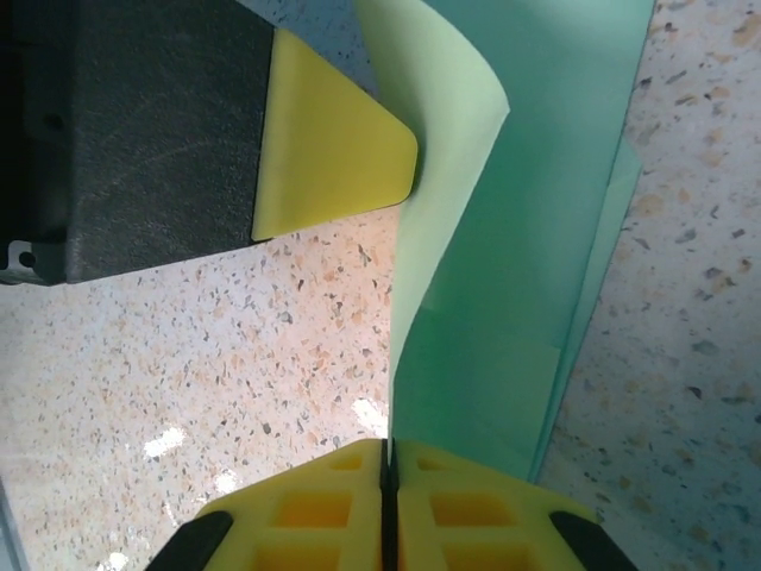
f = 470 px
The paper at x=484, y=347 is how far from the camera, in millimetres? -> Approx. 107 mm
how to center the jaws on the paper at x=484, y=347? left or right, up or down, how much
[millimetres] -> 22 mm to the right, then 13 mm up
